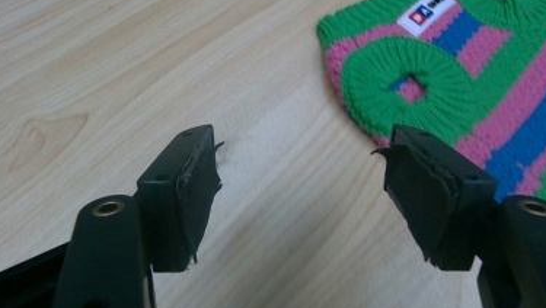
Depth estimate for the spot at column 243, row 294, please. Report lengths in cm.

Estimated at 11.8 cm.

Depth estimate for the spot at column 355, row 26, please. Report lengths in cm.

Estimated at 16.9 cm.

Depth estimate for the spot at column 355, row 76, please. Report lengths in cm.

Estimated at 15.3 cm.

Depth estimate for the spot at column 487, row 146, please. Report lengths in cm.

Estimated at 13.9 cm.

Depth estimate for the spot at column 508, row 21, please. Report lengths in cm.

Estimated at 17.1 cm.

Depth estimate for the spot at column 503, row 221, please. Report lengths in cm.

Estimated at 6.8 cm.

